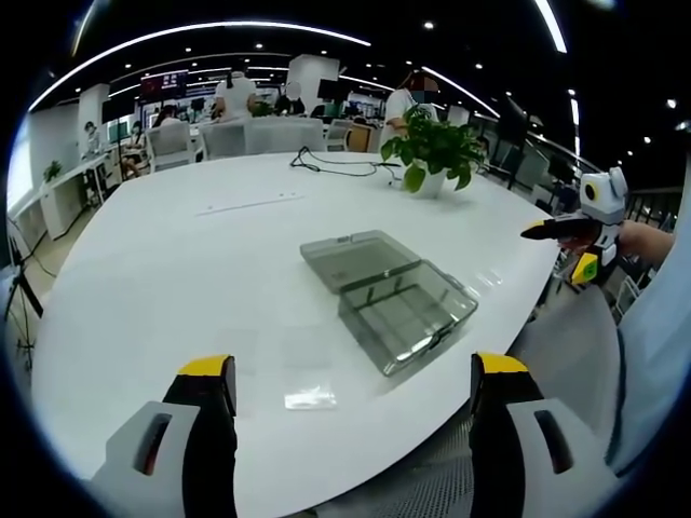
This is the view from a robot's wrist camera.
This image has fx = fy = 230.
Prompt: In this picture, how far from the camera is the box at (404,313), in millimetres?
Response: It's 308 millimetres away.

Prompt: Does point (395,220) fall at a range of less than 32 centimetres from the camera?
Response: no

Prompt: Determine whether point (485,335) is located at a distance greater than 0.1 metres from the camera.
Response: yes

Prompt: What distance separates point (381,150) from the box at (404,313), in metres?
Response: Looks like 0.566 metres.

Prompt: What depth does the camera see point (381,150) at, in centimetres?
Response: 68.0 centimetres from the camera.

